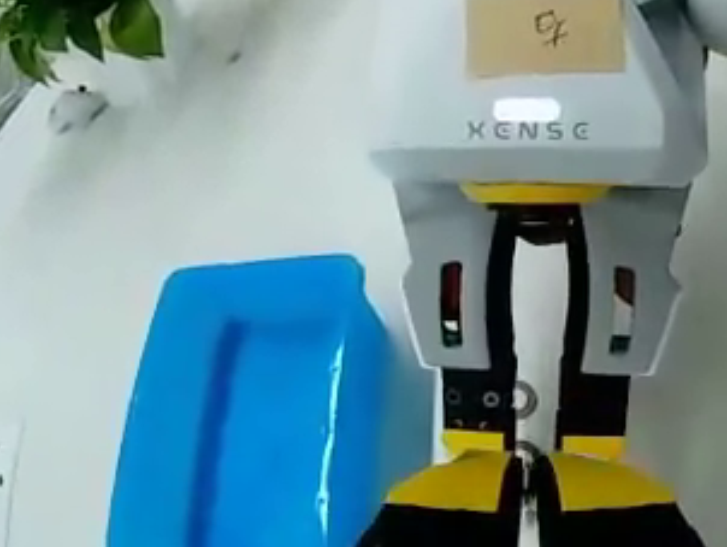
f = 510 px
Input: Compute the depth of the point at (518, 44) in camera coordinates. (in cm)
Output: In camera coordinates, the point at (518, 44) has a depth of 6.9 cm.
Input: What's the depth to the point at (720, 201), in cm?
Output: From where the picture was taken, the point at (720, 201) is about 23.1 cm away.
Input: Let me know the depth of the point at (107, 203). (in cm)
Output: Looking through the camera, the point at (107, 203) is about 45.7 cm away.
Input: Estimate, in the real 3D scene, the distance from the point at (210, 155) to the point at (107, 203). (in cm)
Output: Taking depth into account, the point at (210, 155) and the point at (107, 203) are 13.0 cm apart.
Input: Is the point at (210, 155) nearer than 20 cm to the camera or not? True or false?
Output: false
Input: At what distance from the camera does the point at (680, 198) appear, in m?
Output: Relative to the camera, the point at (680, 198) sits at a depth of 0.116 m.
